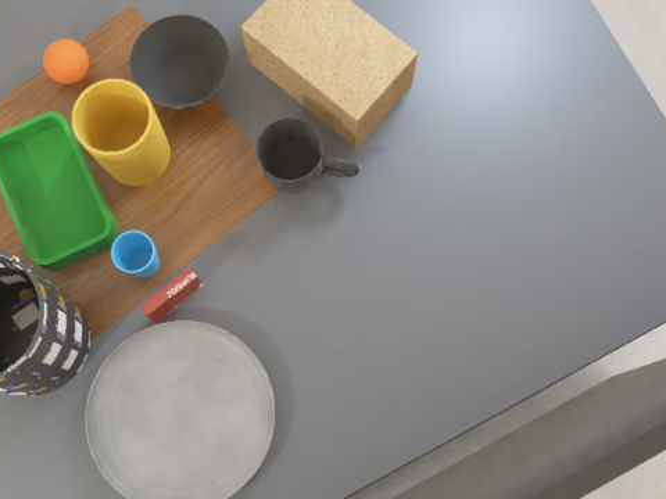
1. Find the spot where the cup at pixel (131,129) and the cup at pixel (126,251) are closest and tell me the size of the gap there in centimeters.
6.6 centimetres
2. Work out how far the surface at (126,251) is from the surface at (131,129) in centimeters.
15.0 centimetres
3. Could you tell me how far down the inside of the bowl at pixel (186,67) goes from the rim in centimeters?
5.0 centimetres
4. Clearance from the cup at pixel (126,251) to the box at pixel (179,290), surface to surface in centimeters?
2.6 centimetres
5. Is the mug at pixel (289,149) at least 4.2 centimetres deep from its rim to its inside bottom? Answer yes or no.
yes
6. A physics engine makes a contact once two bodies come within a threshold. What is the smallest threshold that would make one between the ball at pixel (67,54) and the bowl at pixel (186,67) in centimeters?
6.1 centimetres
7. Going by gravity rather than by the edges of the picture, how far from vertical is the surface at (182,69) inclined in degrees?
90 deg
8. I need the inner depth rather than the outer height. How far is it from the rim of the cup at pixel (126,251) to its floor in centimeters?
6.0 centimetres
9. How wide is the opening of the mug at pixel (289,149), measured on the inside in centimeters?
7.0 centimetres
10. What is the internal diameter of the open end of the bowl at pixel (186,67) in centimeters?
10.9 centimetres
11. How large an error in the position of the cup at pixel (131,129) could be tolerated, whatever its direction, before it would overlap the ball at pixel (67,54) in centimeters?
6.6 centimetres
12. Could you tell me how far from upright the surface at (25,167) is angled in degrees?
90 deg
